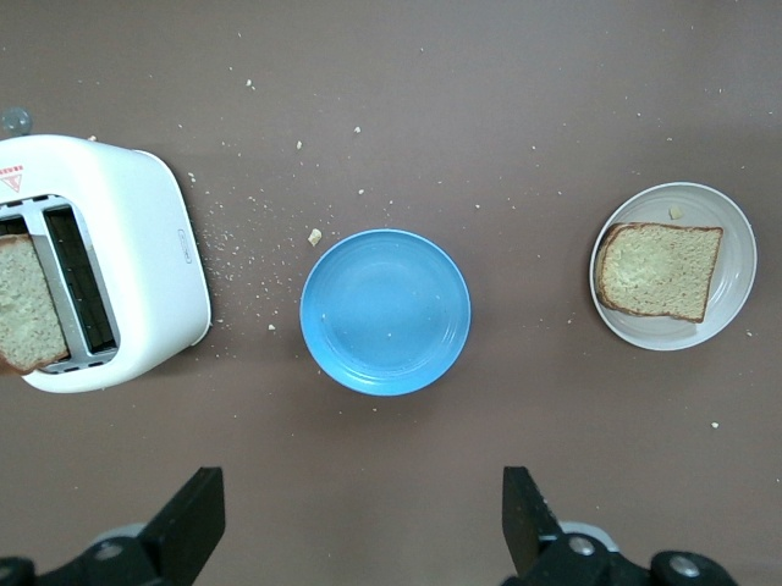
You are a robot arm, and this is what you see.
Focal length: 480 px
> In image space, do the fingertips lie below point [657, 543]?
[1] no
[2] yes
[1] no
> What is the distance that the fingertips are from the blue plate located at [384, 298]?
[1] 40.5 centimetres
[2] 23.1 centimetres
[1] 40.5 centimetres
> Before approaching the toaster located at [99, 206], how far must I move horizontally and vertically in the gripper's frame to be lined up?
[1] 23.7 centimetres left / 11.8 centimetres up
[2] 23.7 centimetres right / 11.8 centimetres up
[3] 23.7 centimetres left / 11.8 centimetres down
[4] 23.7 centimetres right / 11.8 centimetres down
[1] 23.7 centimetres left / 11.8 centimetres up
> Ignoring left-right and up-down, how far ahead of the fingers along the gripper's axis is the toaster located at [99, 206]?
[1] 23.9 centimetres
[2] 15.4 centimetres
[1] 23.9 centimetres
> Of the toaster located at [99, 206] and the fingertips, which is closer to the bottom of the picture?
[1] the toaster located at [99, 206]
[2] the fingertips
[2] the fingertips
